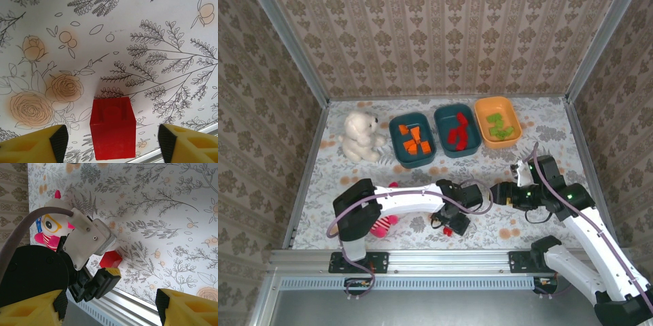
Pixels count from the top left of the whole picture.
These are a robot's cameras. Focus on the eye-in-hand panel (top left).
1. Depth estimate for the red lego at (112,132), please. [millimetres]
92 mm
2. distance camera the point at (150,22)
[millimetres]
93 mm
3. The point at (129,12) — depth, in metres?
0.090 m
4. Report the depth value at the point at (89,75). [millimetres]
108 mm
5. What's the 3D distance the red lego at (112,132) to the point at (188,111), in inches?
3.2 in
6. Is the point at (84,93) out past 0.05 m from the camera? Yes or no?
yes
